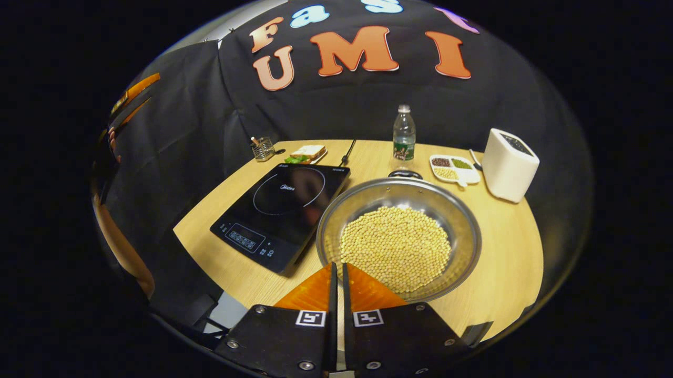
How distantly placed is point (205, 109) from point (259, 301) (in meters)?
1.182

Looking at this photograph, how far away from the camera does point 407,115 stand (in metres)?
0.347

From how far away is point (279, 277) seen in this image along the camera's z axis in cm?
27.5

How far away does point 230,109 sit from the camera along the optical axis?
0.738m

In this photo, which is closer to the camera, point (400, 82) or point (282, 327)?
point (282, 327)

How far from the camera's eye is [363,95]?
0.592 metres

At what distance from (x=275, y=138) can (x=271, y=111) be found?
0.203 meters

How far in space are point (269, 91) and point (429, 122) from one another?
32.21 inches

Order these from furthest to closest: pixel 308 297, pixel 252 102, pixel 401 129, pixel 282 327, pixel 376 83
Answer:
pixel 252 102, pixel 376 83, pixel 401 129, pixel 308 297, pixel 282 327

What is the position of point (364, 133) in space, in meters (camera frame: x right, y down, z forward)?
(0.143, -0.377, 0.733)

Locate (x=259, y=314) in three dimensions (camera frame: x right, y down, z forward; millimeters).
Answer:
(-35, 59, 61)

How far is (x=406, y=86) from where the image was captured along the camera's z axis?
49.2cm

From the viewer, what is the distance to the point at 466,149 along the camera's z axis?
56.7cm

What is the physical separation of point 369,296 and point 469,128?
2.660ft

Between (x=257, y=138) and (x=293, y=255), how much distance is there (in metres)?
0.951

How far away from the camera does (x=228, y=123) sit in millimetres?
802

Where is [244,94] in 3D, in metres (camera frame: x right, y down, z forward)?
(-0.501, -0.706, 0.686)

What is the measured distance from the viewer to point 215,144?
89.2 centimetres

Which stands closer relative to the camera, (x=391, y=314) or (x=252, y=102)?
(x=391, y=314)

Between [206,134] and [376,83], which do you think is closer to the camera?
[376,83]

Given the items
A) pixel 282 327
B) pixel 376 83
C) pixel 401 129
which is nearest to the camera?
pixel 282 327

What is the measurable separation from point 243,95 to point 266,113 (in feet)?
0.679

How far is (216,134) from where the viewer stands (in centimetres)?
83.7
